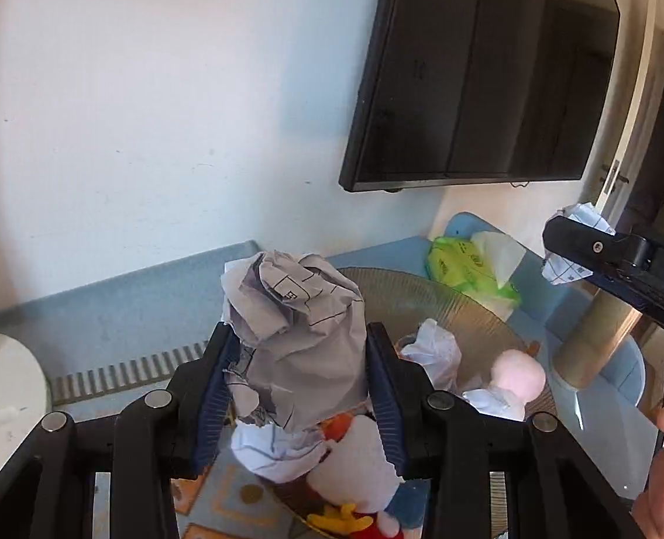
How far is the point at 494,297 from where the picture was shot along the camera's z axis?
1.351 feet

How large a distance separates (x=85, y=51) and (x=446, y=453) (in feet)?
0.989

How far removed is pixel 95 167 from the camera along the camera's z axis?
238mm

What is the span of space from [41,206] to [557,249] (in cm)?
36.3

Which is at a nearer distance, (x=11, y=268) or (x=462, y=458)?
(x=462, y=458)

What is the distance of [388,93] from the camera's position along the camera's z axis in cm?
25.4

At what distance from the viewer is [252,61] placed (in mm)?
269

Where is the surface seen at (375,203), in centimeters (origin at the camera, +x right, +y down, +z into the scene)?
(6.0, -9.0, 48.7)

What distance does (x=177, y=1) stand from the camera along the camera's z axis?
198mm

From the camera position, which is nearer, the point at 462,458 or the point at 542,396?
the point at 462,458

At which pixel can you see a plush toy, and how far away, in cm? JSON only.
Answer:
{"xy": [354, 463], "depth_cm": 18.2}

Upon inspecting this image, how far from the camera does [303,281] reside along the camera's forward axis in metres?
0.111

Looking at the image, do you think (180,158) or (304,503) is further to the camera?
(180,158)

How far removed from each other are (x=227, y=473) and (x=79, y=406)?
0.130 metres

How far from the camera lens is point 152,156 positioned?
0.267 meters

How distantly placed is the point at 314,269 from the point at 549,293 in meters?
0.491

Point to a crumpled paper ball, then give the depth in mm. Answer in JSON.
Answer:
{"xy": [296, 340], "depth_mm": 100}

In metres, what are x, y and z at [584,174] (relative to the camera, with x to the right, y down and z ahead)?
(1.218, -0.413, 1.361)

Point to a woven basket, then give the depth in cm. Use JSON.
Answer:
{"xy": [395, 284], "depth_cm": 35.5}

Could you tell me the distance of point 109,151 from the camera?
239 mm
